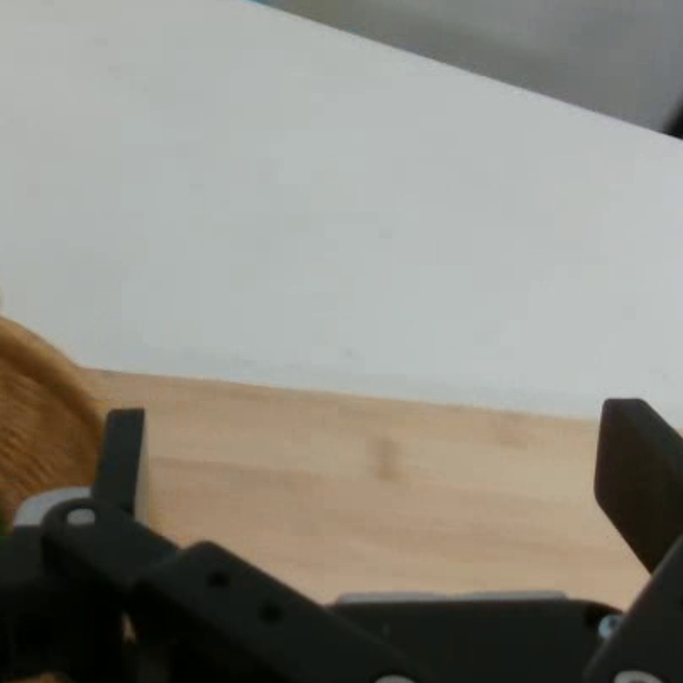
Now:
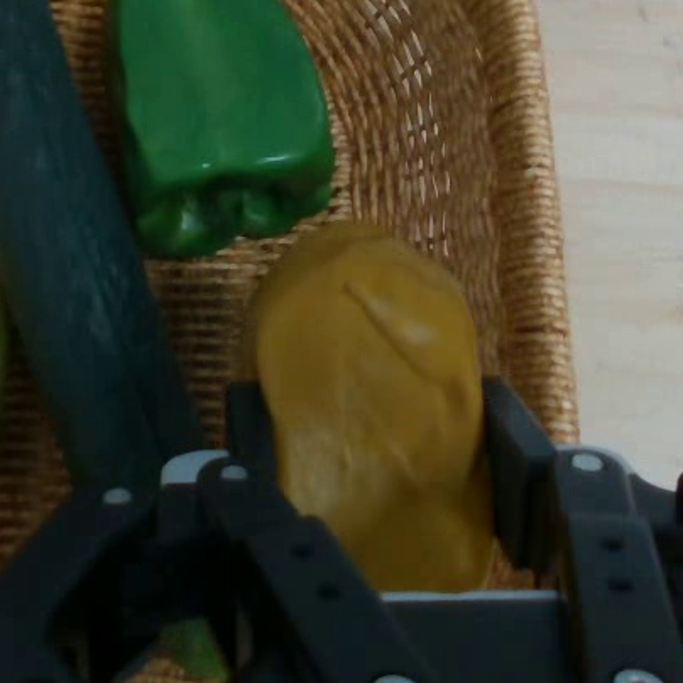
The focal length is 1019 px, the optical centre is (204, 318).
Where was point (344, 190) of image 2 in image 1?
hidden
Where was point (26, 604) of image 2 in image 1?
on the gripper
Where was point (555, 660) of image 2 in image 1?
on the gripper
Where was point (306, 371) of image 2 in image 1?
out of view
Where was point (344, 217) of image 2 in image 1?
hidden
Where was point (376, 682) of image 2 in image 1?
on the gripper
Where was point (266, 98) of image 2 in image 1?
out of view
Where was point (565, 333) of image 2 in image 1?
out of view
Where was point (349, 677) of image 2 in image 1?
on the gripper
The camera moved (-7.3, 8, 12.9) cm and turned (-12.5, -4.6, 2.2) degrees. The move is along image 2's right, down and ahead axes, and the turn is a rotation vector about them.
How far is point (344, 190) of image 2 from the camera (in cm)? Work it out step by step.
Match in image 1: hidden, so can't triangulate
Depth ≈ 34.4 cm
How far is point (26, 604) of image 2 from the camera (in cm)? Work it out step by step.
Match in image 1: it moves with the camera, so can't triangulate
Depth ≈ 11.9 cm
